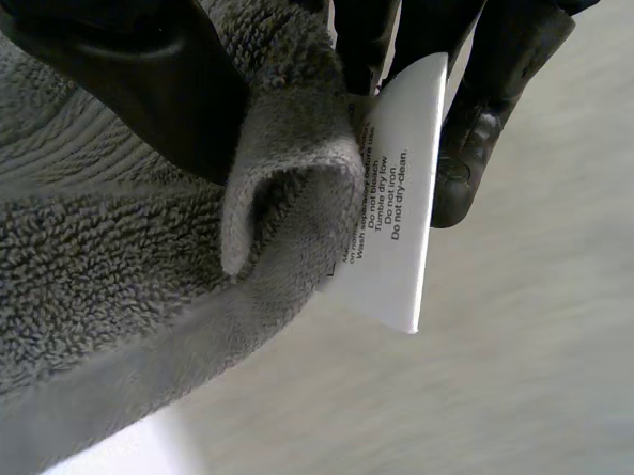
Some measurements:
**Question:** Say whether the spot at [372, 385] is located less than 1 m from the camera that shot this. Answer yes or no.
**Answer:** Yes

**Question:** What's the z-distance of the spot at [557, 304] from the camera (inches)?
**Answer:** 19.7

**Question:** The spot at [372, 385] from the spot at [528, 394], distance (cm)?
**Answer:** 18.8

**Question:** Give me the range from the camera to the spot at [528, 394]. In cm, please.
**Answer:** 51.9

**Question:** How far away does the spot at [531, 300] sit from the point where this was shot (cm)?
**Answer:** 50.5

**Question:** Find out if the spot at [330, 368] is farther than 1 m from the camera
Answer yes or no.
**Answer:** No

